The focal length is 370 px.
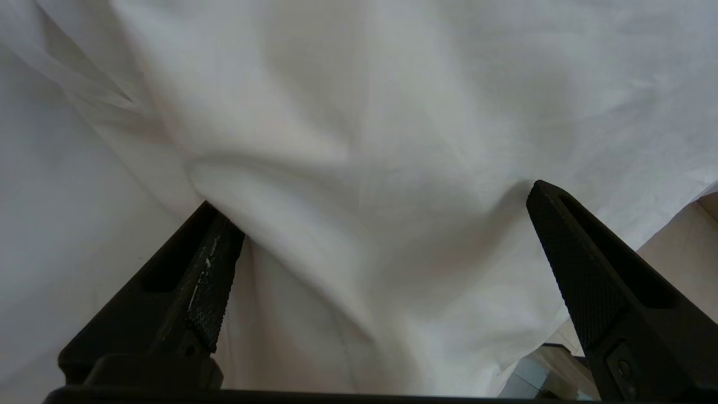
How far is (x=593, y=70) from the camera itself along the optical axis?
0.393 feet

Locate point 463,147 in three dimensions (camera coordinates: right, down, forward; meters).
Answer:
(0.032, -0.018, 0.113)

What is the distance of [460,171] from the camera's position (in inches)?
4.46

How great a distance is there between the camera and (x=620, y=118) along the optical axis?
0.432ft

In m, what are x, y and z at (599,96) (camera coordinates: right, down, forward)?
(0.081, -0.037, 0.123)

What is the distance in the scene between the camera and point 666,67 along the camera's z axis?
13.1 centimetres

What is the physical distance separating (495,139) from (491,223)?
0.093 feet

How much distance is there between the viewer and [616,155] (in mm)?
140

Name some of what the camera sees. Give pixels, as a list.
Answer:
- duvet (364, 112)

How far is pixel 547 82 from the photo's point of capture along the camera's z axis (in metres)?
0.12

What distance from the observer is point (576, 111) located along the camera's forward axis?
121 millimetres

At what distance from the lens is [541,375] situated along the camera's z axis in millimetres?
546
